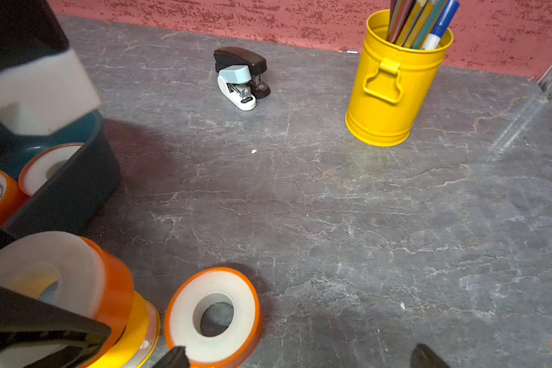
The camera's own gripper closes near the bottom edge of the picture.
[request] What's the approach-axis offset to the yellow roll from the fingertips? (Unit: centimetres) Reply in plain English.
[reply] It's 5.3 cm.
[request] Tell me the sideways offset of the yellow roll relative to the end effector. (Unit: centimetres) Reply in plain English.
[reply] Estimate: 11.5 cm to the left.
